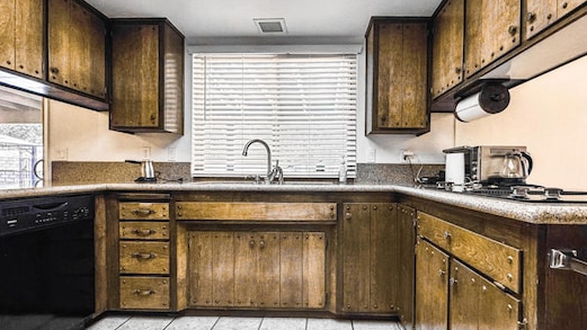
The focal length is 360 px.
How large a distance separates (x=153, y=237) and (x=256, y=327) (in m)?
0.95

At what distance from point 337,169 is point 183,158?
1.38 m

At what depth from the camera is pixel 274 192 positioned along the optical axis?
253 cm

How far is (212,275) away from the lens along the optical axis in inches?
102

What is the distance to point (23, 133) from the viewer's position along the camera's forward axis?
328 centimetres

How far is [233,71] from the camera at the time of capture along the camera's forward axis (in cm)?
326

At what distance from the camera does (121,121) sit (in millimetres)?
3008

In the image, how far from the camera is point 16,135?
327 centimetres

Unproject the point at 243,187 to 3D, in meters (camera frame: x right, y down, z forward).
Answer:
(-0.34, 0.16, 2.52)

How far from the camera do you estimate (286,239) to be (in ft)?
8.43

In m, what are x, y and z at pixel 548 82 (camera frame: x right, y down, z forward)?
(1.76, -0.57, 2.41)

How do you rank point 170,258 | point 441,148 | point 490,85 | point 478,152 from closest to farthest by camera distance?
point 478,152, point 490,85, point 170,258, point 441,148

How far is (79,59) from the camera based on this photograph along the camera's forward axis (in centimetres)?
270

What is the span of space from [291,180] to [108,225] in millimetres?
1436

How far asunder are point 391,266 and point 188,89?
7.48ft

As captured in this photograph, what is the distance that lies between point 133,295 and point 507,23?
9.09ft

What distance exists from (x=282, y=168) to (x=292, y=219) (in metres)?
0.75

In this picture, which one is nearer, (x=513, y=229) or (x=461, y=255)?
(x=513, y=229)

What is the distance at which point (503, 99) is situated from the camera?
2.09 m

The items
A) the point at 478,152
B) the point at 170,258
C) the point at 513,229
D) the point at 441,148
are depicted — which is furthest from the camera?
the point at 441,148

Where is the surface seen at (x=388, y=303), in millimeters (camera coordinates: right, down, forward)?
(652, 953, 2402)

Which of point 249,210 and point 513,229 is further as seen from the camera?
point 249,210
